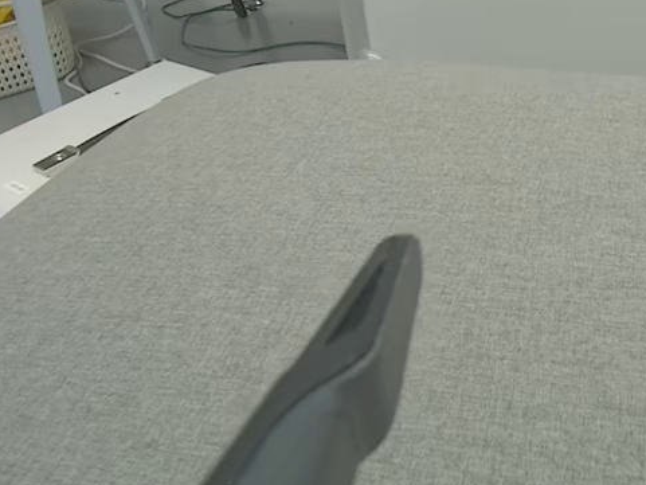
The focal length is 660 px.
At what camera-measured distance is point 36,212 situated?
383mm

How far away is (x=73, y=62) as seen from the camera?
147.8cm

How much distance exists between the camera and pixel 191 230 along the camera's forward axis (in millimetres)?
326

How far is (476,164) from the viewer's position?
12.44 inches

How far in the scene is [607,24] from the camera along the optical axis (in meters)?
0.585

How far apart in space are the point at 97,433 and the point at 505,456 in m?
0.135

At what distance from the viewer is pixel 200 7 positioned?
1.712 metres

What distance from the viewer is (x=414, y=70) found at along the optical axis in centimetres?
44.1

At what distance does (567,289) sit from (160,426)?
14.7 centimetres

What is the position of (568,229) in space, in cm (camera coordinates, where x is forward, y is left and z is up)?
(26.4, -10.2, 0.6)

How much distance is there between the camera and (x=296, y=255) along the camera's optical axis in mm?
292

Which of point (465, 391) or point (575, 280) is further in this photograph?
point (575, 280)

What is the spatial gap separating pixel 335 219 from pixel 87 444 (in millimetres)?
125

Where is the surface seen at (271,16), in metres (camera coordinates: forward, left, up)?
(1.595, 0.111, 0.525)

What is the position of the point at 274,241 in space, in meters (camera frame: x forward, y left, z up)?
(0.305, 0.019, 0.001)

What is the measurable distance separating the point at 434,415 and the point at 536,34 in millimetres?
524

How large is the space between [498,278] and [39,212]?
244 mm

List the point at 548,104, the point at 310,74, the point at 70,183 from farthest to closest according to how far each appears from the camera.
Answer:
the point at 310,74, the point at 70,183, the point at 548,104

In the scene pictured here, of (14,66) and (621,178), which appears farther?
(14,66)

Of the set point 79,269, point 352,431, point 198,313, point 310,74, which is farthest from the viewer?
point 310,74

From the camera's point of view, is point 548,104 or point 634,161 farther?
point 548,104

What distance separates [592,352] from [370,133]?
0.190 metres

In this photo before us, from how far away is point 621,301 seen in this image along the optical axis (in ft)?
0.745
